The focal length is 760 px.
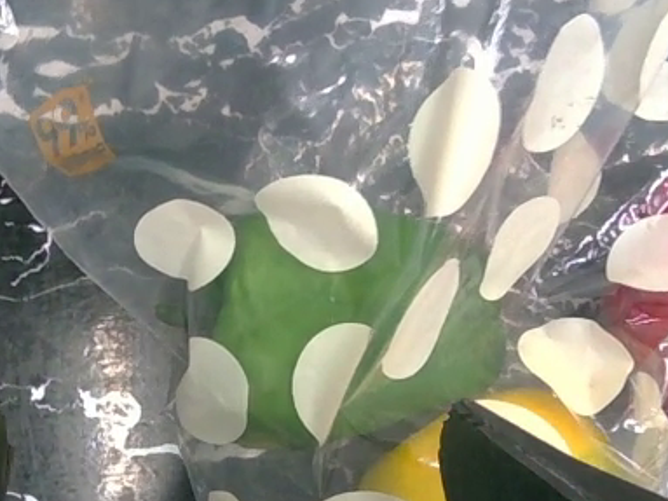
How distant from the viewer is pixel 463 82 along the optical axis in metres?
0.157

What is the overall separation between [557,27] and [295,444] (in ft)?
0.360

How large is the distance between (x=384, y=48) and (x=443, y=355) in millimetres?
71

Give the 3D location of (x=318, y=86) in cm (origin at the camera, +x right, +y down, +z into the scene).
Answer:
(-0.4, -3.5, 16.6)

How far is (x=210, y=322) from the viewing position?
19.3cm

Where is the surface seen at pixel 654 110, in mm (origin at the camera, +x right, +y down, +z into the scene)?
(88, -38, 228)

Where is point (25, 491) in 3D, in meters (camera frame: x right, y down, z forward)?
(-0.107, 0.083, 0.244)

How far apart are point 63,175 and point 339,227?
6.8 cm

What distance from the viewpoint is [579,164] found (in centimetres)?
21.2

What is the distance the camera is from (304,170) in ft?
0.557

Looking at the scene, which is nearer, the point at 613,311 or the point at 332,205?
the point at 332,205

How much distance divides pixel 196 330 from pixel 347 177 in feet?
0.197

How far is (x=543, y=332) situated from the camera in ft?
0.677

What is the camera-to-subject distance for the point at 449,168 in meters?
0.158

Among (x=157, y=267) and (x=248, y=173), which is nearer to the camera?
(x=248, y=173)

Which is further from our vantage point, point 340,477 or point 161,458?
point 161,458

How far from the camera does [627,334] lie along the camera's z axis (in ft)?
0.672

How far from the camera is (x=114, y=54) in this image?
6.74 inches

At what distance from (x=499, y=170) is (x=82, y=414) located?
16.4 cm

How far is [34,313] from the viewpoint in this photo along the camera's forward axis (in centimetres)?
25.8

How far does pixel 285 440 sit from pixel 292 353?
0.022m

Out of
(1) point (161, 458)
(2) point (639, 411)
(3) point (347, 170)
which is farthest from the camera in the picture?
(1) point (161, 458)

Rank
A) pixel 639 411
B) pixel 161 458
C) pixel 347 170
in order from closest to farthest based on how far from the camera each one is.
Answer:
1. pixel 347 170
2. pixel 639 411
3. pixel 161 458
